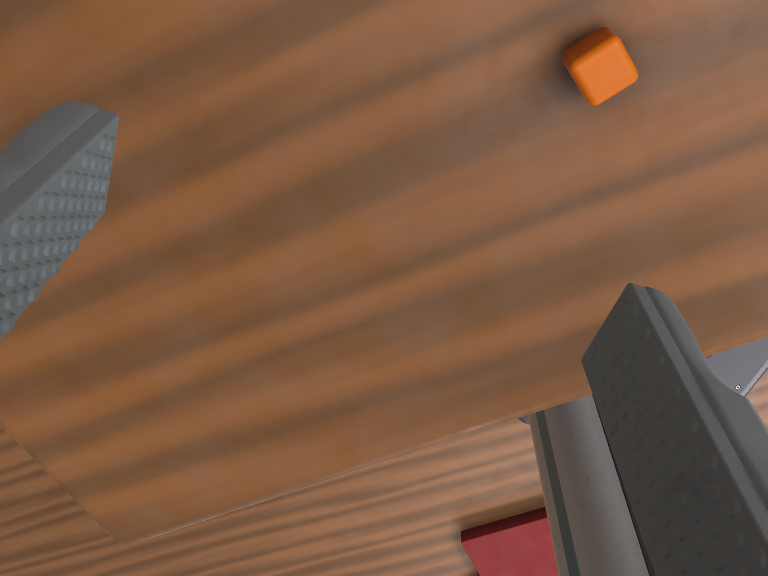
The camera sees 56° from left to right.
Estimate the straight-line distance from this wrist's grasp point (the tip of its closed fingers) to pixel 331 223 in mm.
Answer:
270

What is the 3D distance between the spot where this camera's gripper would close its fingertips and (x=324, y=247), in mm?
278

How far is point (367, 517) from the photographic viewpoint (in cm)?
162.8

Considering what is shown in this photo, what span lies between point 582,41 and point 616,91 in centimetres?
3.0

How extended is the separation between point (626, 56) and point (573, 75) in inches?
0.98

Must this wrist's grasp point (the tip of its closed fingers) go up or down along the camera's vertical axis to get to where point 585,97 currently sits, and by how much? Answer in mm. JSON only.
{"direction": "up", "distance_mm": 84}

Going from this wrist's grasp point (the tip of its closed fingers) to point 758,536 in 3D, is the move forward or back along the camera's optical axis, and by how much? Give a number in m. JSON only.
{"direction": "back", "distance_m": 0.052}

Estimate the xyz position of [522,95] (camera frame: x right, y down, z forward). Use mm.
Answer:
(71, -99, 370)

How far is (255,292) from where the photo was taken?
440mm

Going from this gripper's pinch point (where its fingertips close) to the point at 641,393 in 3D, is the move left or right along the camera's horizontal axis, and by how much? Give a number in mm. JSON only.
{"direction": "right", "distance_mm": 50}

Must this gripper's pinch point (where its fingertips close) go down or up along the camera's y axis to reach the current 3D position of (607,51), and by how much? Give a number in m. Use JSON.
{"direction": "up", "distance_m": 0.101}

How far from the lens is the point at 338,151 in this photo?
390 mm

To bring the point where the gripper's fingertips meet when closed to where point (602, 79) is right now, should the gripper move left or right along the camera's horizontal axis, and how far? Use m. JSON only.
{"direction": "right", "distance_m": 0.106}

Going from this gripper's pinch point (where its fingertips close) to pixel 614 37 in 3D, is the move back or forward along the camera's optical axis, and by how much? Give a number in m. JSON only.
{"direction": "forward", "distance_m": 0.184}

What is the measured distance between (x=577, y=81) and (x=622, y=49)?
0.024 m

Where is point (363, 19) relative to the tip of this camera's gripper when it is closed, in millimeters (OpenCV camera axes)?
(-8, -124, 207)

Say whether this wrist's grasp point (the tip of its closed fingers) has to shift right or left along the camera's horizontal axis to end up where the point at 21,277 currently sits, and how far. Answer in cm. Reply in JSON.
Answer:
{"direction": "left", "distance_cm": 5.1}

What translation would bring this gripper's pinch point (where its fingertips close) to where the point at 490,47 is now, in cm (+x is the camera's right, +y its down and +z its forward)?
(5.6, -11.2, 21.2)

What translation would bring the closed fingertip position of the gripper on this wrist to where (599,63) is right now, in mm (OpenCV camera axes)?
(103, -97, 189)

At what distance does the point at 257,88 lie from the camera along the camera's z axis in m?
0.374
